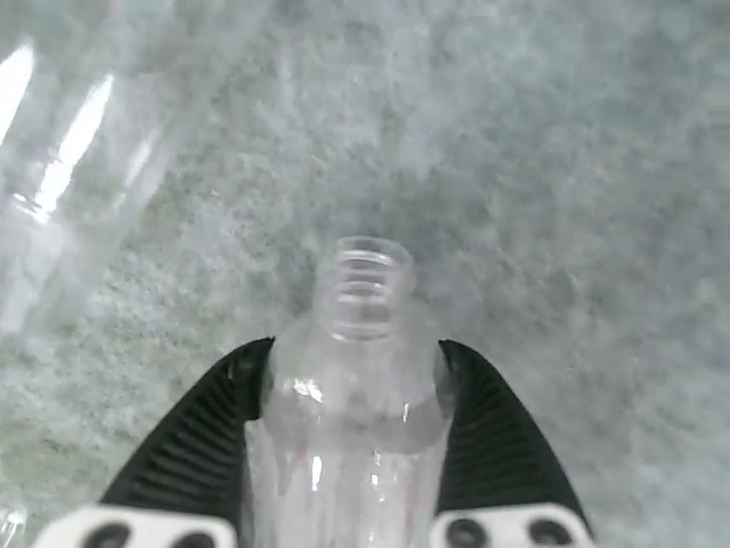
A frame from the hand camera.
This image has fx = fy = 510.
<question>Between the surface at (520, 440) and the surface at (464, 185), what's the distance in inches? Number only.</question>
<answer>2.2</answer>
<question>How far away does the surface at (464, 185) sit from the point where this was shot in inches? Number only.</question>
<answer>4.6</answer>
<question>How far off is the surface at (602, 148) from whoever took this picture in inches? Number only.</question>
<answer>4.4</answer>
<question>Does the camera see the surface at (520, 440) from a shorter distance than the surface at (209, 277)? Yes or no?</question>
<answer>yes</answer>
<question>Find the depth of the surface at (554, 498). I need it in inches. Number only.</question>
<answer>3.3</answer>
<question>Which is nearest the camera out of the surface at (598, 477) and the surface at (27, 78)?</question>
<answer>surface at (27, 78)</answer>
<question>The surface at (598, 477) from the surface at (602, 148), distance in inches? Number only.</question>
<answer>4.0</answer>
